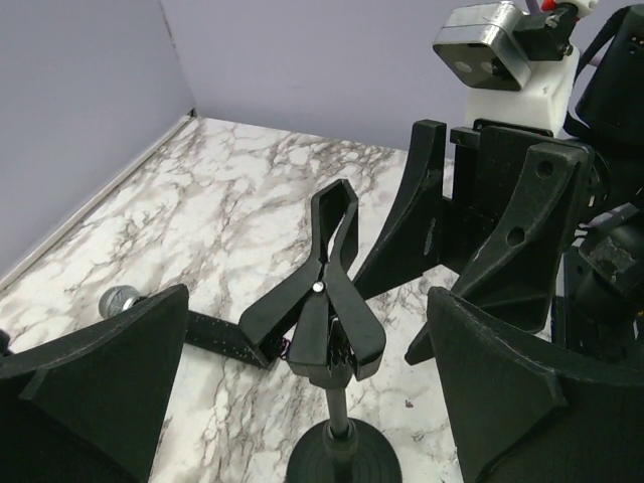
From the lens, point (363, 291) is about 25 cm away.
From the lens, point (291, 24) is about 67 cm away.
From the lens, point (92, 233) is about 62 cm away.
From the lens, point (109, 94) is about 68 cm away.
From the lens, point (544, 243) is about 19 cm away.
From the lens, point (185, 197) is about 67 cm away.
